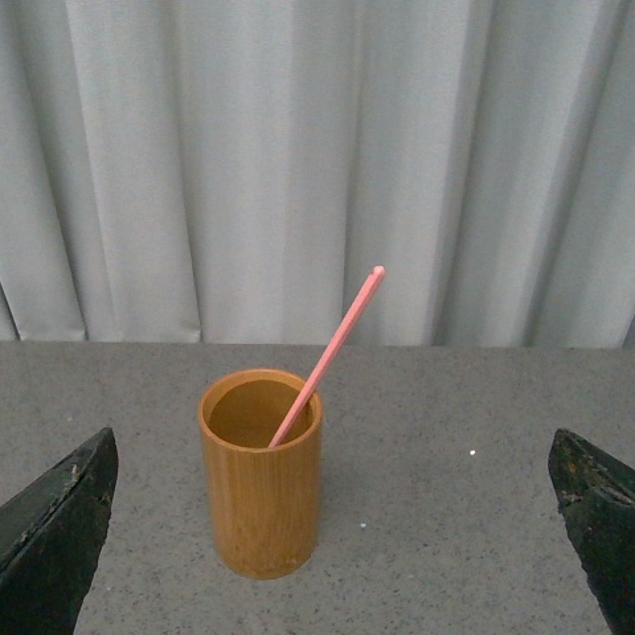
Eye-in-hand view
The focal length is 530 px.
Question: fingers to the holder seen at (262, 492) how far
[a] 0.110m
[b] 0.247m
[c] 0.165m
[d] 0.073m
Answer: [b]

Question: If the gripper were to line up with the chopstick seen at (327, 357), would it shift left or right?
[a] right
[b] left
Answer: [a]

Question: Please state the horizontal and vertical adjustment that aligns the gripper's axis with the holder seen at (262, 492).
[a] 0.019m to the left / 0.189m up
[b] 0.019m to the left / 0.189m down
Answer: [b]

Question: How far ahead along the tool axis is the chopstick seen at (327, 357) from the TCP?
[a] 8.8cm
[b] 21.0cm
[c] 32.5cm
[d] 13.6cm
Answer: [b]

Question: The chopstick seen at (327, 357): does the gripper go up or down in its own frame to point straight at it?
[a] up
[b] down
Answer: [b]

